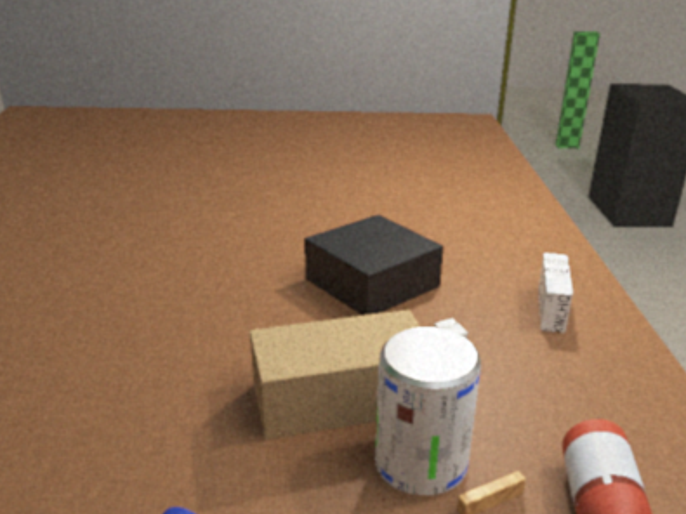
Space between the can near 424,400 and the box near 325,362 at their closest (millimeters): 22
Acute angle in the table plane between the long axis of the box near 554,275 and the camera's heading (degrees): 12
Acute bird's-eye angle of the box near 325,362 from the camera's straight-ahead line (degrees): 76
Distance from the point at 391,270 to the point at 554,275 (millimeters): 176
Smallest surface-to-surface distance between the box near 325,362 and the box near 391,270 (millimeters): 85
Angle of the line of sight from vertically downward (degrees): 63
